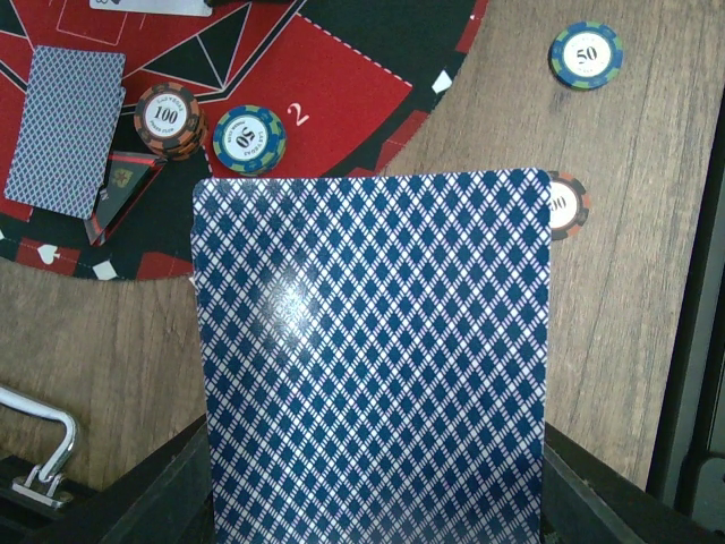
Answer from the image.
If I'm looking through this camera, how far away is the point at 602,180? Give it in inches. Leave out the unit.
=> 10.0
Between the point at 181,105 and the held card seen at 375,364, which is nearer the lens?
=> held card seen at 375,364
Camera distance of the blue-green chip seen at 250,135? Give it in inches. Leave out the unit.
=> 10.2
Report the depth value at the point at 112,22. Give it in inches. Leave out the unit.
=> 11.3
